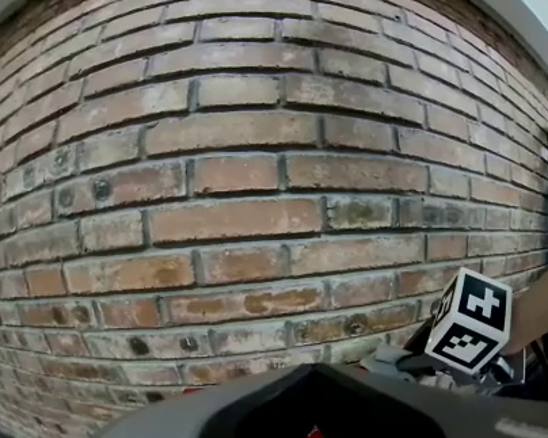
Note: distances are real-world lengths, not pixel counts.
Input: What is the direct line distance between pixel (162, 191) and pixel (145, 172)?
Output: 1.4in
Input: In this picture, how far from the camera is pixel (445, 153)?
Output: 11.6in
Input: I'd like the distance from the camera to pixel (398, 95).
Output: 11.4in
Input: Where along the depth axis is pixel (155, 217), counting from the camera?
Output: 10.5in
Input: From the camera, how far is pixel (162, 191)?
Output: 10.5in
Input: Pixel (236, 374) — depth?
Output: 10.6in
